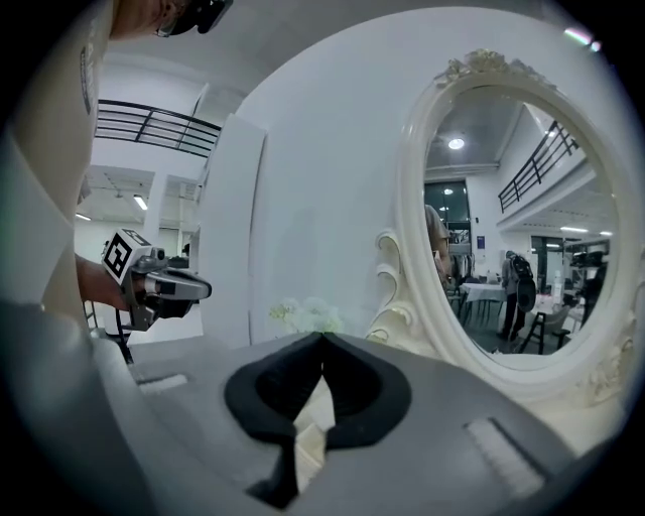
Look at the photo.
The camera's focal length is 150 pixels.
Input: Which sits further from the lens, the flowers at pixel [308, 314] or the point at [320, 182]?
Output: the point at [320, 182]
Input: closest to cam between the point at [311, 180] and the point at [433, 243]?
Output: the point at [433, 243]
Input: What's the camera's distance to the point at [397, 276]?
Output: about 10.0 inches
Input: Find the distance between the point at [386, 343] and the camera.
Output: about 10.3 inches
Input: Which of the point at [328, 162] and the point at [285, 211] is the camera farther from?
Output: the point at [285, 211]
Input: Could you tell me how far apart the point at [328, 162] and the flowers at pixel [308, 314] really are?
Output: about 17.8 inches
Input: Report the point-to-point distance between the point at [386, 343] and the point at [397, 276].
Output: about 5.2 inches
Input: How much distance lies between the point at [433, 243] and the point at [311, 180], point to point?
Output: about 16.7 inches
